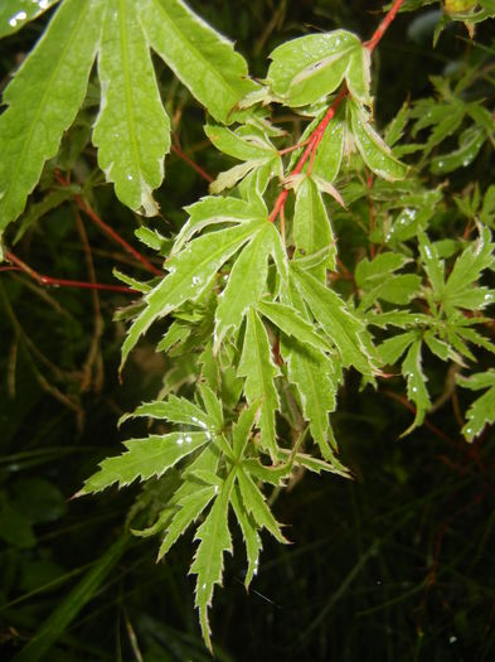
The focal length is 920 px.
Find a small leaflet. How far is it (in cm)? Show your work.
Location: (260, 378)
Opposite edges: (250, 309), (273, 460)
Span in the image = √((273 − 250)² + (460 − 309)²) = 153 px
Physical span ≈ 3.3 cm
Distance = focal length × physical span / span in the image = 920 × 3.3 / 153 = 19.8 cm
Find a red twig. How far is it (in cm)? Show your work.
Location: (309, 150)
Opposite edges: (270, 221), (345, 87)
Span in the image = √((345 − 270)² + (221 − 87)²) = 154 px
Physical span ≈ 3.4 cm
Distance = focal length × physical span / span in the image = 920 × 3.4 / 154 = 20.3 cm
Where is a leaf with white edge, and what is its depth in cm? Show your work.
Location: (212, 552)
Opposite edges: (208, 647), (232, 470)
Span in the image = √((232 − 208)² + (647 − 470)²) = 179 px
Physical span ≈ 4.1 cm
Distance = focal length × physical span / span in the image = 920 × 4.1 / 179 = 21.1 cm
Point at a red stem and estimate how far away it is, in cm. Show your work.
Location: (61, 281)
Opposite edges: (1, 267), (135, 293)
Span in the image = √((135 − 1)² + (293 − 267)²) = 136 px
Physical span ≈ 3.7 cm
Distance = focal length × physical span / span in the image = 920 × 3.7 / 136 = 25.0 cm
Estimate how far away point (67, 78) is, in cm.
18.7
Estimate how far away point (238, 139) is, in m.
0.202
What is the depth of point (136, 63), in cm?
18.8
